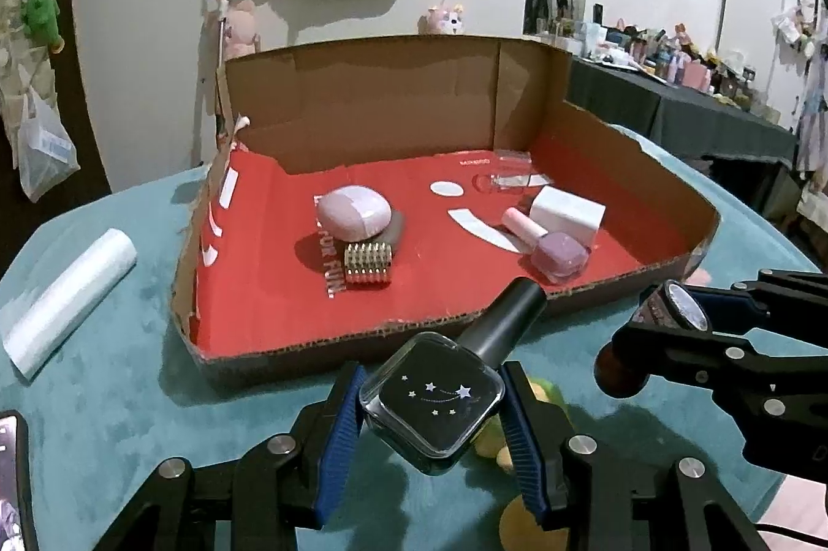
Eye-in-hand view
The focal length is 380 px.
Against the cardboard tray seen at (285, 368) as a reference, what is the depth of the dark nail polish bottle seen at (432, 406) relative to the camera? Answer farther or closer.
closer
Would a finger opening of 120 millimetres be wide enough for the lilac egg-shaped case seen at (351, 212)?
yes
If a person carried the white block seen at (567, 212) to the cardboard tray seen at (285, 368), would they be moving it farther from the camera or closer to the camera?
closer
The pink nail polish bottle seen at (559, 251) is where the silver studded cylinder has to end up. Which way does it move, left or right?
right
Locate the cardboard tray seen at (285, 368) first; is the pink nail polish bottle seen at (559, 251) on its left or right side in the image?
right
